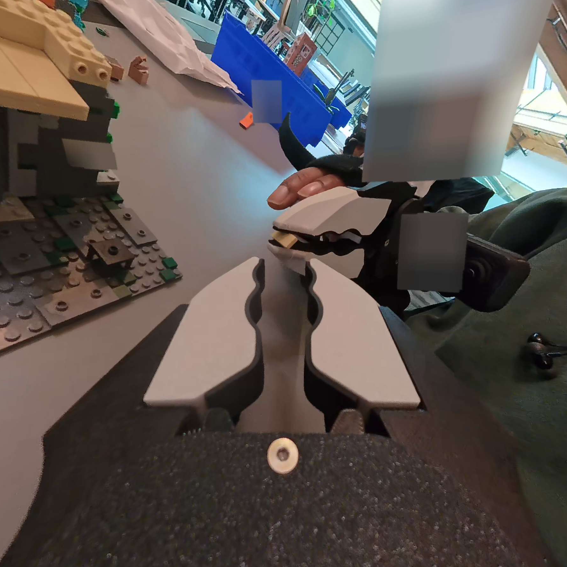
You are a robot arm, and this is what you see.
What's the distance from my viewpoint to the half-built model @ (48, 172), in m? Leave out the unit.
0.148
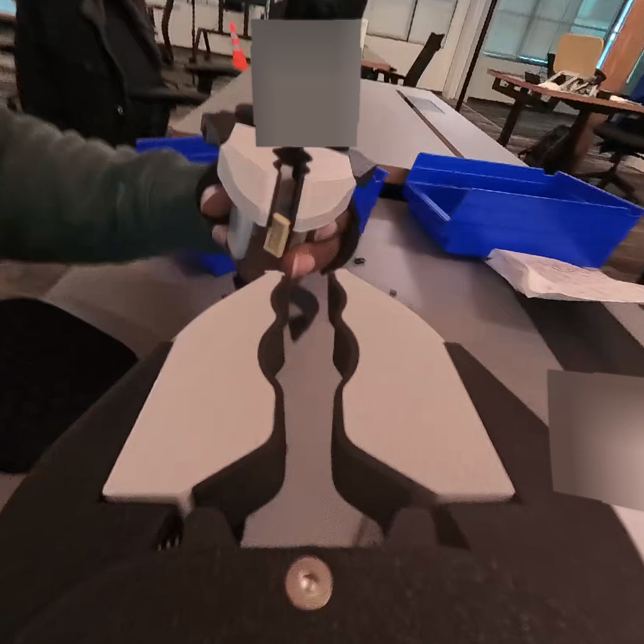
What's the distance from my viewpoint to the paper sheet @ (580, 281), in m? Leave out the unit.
0.507
